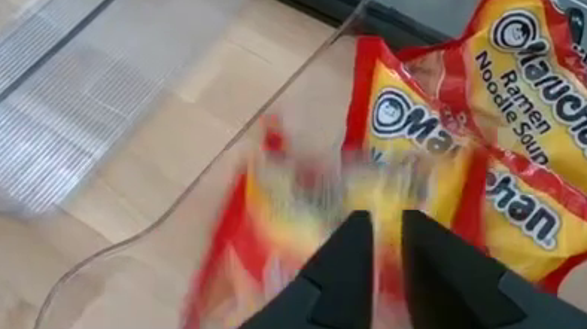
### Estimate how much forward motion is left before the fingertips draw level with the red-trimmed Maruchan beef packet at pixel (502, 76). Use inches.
around 5.3 inches

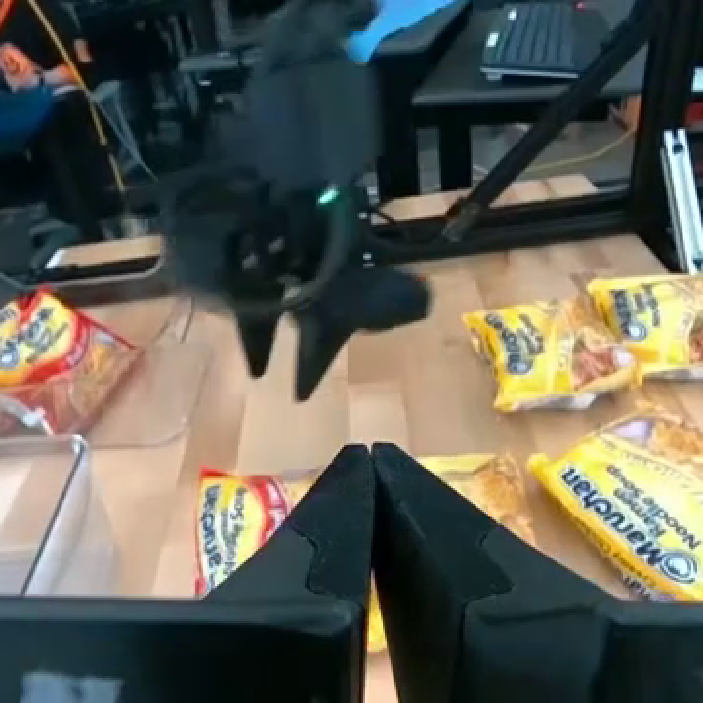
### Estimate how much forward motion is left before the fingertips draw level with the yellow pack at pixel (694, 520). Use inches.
around 8.6 inches

